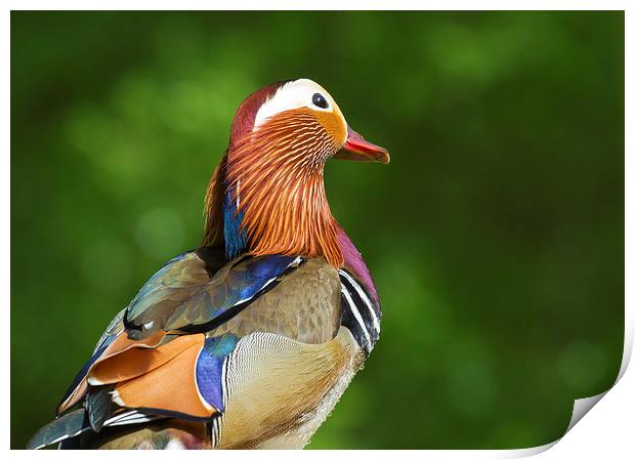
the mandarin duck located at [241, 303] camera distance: 78.3 cm.
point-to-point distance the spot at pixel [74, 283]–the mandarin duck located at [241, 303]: 19.9 cm.
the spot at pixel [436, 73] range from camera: 99.0 cm.
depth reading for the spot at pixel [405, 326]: 100.4 cm.
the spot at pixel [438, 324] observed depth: 101.1 cm.
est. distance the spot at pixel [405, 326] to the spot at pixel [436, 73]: 17.4 cm.
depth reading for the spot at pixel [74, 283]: 94.5 cm.
